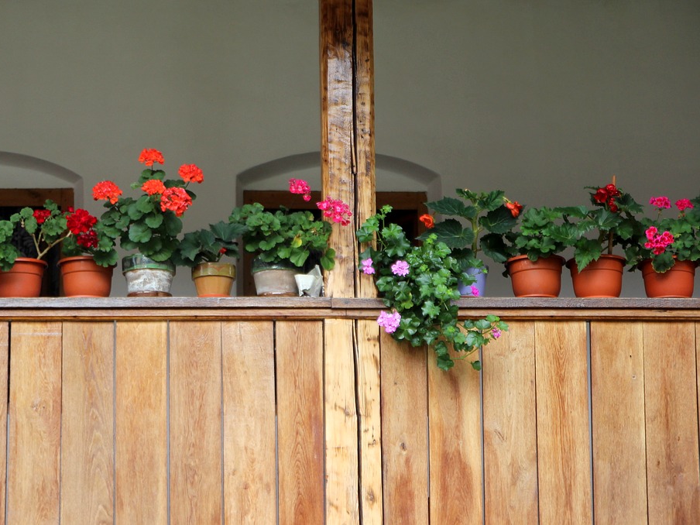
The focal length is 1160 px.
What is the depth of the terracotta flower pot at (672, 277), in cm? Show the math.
Endpoints: (641, 272), (695, 272)
True size ≈ 20.8 cm
Size in pixels = 695 - 641 = 54 px
Distance from the camera = focal length · true size / size in pixels = 1160 · 20.8 / 54 = 446.8 cm
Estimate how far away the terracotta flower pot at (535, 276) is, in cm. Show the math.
Endpoints: (507, 269), (562, 269)
True size ≈ 21.1 cm
Size in pixels = 562 - 507 = 55 px
Distance from the camera = focal length · true size / size in pixels = 1160 · 21.1 / 55 = 445.0 cm
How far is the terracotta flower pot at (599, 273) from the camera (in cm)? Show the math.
Endpoints: (567, 265), (624, 265)
True size ≈ 21.9 cm
Size in pixels = 624 - 567 = 57 px
Distance from the camera = focal length · true size / size in pixels = 1160 · 21.9 / 57 = 445.7 cm
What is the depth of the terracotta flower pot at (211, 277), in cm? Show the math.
Endpoints: (192, 278), (235, 278)
True size ≈ 16.2 cm
Size in pixels = 235 - 192 = 43 px
Distance from the camera = focal length · true size / size in pixels = 1160 · 16.2 / 43 = 437.0 cm
